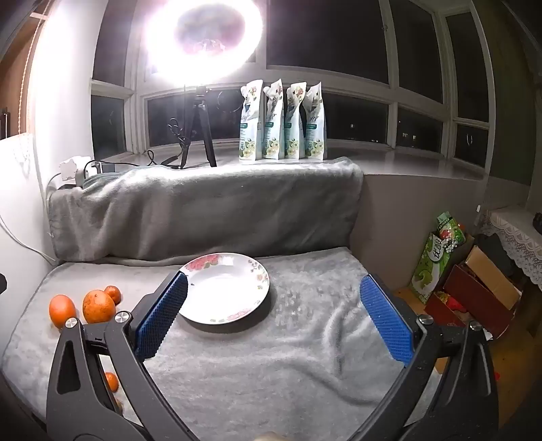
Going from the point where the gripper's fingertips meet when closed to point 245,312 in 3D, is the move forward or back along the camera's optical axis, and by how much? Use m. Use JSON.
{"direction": "forward", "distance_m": 0.155}

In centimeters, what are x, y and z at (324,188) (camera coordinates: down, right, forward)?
(-5.3, 10.8, 42.3)

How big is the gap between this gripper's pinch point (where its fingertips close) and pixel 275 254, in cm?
34.3

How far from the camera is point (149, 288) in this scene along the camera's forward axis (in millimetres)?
345

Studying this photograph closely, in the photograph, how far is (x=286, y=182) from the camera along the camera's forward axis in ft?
1.339

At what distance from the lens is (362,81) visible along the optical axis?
1.011m

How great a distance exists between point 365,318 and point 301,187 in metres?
0.274

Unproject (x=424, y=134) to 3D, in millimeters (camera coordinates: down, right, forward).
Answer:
(-622, 1190, 1224)

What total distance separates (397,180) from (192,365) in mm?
569

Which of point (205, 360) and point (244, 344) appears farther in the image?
point (244, 344)

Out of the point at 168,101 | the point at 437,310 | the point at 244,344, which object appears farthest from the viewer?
the point at 168,101

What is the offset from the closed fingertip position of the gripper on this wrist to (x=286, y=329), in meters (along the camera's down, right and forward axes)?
(0.138, 0.020, 0.153)

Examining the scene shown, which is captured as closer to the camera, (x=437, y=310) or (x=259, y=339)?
(x=259, y=339)

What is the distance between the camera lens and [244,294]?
0.345 meters

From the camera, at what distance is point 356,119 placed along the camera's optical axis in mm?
1147

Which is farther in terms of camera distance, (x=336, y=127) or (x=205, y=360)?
(x=336, y=127)

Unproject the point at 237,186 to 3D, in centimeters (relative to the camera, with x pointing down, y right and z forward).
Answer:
(-5.3, -6.6, 39.7)

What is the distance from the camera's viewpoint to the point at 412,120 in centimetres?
116.4

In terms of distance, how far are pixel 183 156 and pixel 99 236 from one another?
284mm

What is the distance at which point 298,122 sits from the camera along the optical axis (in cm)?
51.9

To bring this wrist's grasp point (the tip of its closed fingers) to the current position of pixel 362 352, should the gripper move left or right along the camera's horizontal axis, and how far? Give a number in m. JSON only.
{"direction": "right", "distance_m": 0.125}

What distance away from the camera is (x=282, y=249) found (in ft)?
1.525

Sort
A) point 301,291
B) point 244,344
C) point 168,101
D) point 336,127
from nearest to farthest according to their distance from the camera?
1. point 244,344
2. point 301,291
3. point 168,101
4. point 336,127

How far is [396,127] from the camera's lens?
1140 millimetres

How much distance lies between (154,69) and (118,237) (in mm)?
989

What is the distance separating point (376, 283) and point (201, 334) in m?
0.279

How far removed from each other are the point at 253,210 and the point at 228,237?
3.17 inches
